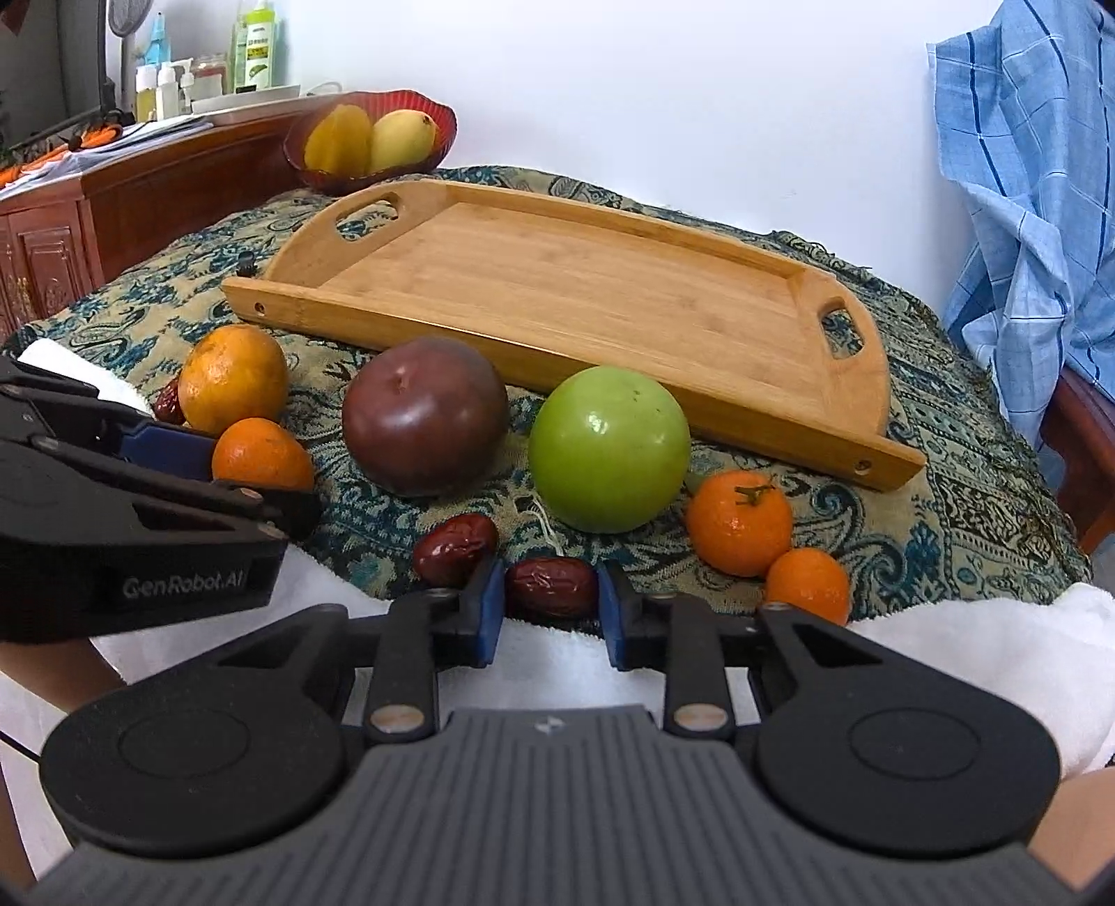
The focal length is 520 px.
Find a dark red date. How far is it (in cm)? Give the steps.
Pixel: (447, 555)
Endpoints: (425, 581), (484, 516)
Size in the image = sqrt((484 - 425)^2 + (581 - 516)^2) = 88 px
Actual size ≈ 2.9 cm
Distance from the camera = focal length * actual size / size in the image = 520 * 2.9 / 88 = 17.1 cm
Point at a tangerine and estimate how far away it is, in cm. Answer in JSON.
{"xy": [737, 517], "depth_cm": 17.0}
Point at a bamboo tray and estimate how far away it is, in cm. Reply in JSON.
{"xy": [555, 288], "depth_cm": 30.7}
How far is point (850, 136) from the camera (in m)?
0.547
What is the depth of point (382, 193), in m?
0.350
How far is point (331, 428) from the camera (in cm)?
21.6
